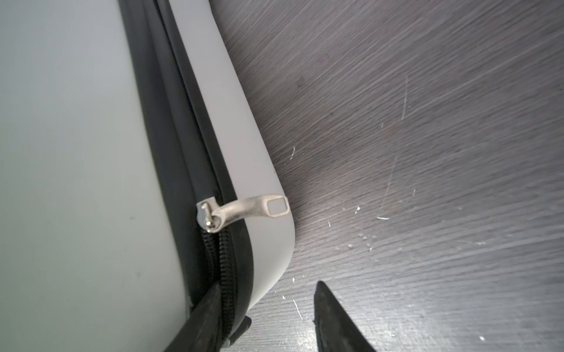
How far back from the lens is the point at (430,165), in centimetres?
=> The depth is 13.1 centimetres.
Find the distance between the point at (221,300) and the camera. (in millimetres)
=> Looks like 80 millimetres.
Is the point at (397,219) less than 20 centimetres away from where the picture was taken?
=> Yes.
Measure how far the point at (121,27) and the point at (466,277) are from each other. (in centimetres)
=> 23.8 centimetres
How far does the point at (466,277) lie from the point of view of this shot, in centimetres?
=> Roughly 12.0 centimetres from the viewpoint.
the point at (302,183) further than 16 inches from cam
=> No.
